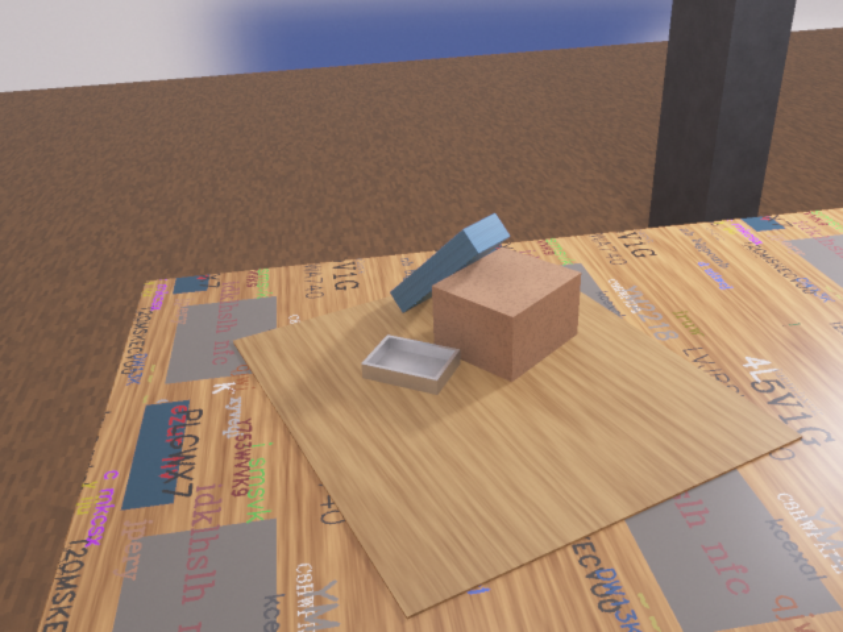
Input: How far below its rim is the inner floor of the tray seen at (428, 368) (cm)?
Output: 1.3
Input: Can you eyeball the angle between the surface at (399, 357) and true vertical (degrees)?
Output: 89
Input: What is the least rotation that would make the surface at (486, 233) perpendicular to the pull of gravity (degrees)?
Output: 46
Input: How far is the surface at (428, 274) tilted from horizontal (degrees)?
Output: 90
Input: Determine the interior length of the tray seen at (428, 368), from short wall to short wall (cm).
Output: 7.0
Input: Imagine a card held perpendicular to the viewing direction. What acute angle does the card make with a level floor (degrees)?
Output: 60
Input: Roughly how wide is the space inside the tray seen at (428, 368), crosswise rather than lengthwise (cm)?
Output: 4.8
